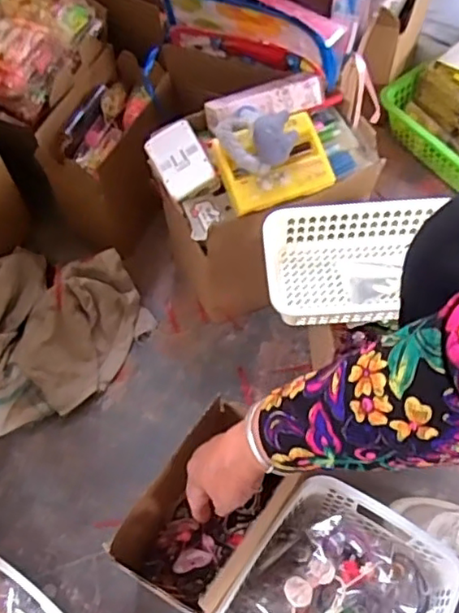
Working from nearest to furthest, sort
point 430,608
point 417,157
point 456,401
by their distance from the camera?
point 456,401
point 430,608
point 417,157

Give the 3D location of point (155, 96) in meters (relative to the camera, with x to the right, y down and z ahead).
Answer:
(-0.101, -0.282, 0.860)

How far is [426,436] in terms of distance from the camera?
1.166 ft

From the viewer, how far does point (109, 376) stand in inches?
32.36

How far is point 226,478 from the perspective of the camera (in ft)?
1.58

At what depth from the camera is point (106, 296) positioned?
32.49 inches

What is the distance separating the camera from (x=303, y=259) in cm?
68.4

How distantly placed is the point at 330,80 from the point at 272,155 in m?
0.19

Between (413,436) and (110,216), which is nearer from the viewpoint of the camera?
(413,436)

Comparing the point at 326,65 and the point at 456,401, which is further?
the point at 326,65

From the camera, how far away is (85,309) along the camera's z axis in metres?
0.81

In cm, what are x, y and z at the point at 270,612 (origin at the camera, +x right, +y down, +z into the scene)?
(4.2, 30.9, 57.4)

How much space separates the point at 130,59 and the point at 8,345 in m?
0.43

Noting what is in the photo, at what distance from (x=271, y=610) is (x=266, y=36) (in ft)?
2.11

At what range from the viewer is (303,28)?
0.72 m

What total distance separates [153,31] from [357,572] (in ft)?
2.51

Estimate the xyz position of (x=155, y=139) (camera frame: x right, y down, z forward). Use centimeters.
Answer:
(-8.7, -19.3, 73.4)

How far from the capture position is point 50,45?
2.707 ft

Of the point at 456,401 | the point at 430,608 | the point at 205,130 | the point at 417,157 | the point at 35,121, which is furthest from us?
the point at 417,157

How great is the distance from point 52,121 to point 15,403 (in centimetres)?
37.4

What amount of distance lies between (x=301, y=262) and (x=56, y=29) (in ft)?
1.51

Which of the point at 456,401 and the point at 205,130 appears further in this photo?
the point at 205,130

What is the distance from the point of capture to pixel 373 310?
1.955 feet
